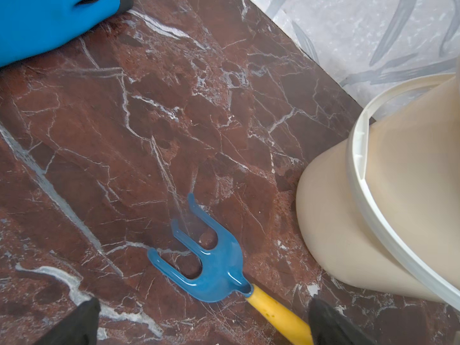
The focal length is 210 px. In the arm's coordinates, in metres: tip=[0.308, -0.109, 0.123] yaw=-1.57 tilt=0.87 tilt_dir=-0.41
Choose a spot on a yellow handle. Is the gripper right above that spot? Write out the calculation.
Yellow handle: pixel (281, 317)
Spot straight below the gripper: (148, 286)
Offset right in the picture ≈ 0.139 m
Offset up in the picture ≈ -0.033 m
Picture right, in the arm's axes = (cos(yaw), sin(yaw)) = (cos(-1.57), sin(-1.57)) = (0.001, -1.000)
Picture up, in the arm's axes = (-sin(yaw), cos(yaw)) = (1.000, 0.001)
Move = offset right × picture right + offset up × picture up = 0.139 × (0.001, -1.000) + (-0.033) × (1.000, 0.001) = (-0.033, -0.139) m
Target = tip + move = (0.308, -0.109) + (-0.033, -0.139) = (0.275, -0.248) m
Distance to move = √((-0.033)² + (-0.139)²) = 0.143 m
Lined up (within 0.02 m)? 0.143 ≥ 0.02, so no
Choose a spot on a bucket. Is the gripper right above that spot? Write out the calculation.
Bucket: pixel (404, 194)
Spot straight below the gripper: (148, 286)
Offset right in the picture ≈ 0.167 m
Offset up in the picture ≈ 0.066 m
Picture right, in the arm's axes = (cos(yaw), sin(yaw)) = (cos(-1.57), sin(-1.57)) = (0.001, -1.000)
Picture up, in the arm's axes = (-sin(yaw), cos(yaw)) = (1.000, 0.001)
Move = offset right × picture right + offset up × picture up = 0.167 × (0.001, -1.000) + 0.066 × (1.000, 0.001) = (0.066, -0.167) m
Target = tip + move = (0.308, -0.109) + (0.066, -0.167) = (0.374, -0.276) m
Distance to move = √(0.066² + (-0.167)²) = 0.180 m
Lined up (within 0.02 m)? 0.180 ≥ 0.02, so no
